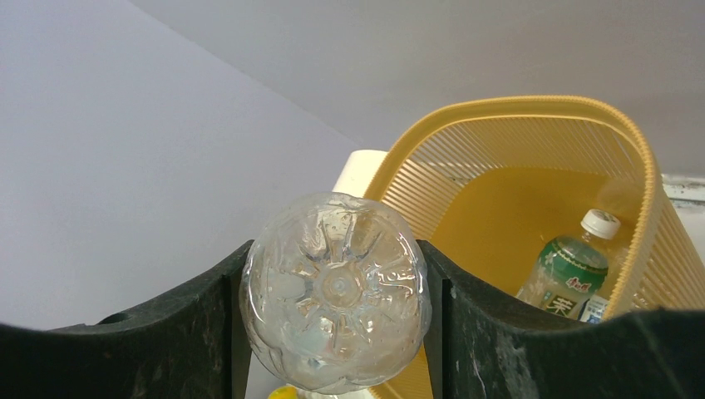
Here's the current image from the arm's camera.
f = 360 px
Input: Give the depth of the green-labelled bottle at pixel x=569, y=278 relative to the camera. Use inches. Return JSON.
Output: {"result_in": 14.2}
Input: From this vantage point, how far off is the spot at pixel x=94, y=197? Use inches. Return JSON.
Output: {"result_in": 26.7}
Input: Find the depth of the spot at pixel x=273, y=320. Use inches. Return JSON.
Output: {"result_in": 4.2}
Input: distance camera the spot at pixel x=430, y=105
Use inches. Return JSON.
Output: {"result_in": 21.9}
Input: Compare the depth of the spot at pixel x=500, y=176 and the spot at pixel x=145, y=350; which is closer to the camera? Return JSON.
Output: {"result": "spot at pixel x=145, y=350"}
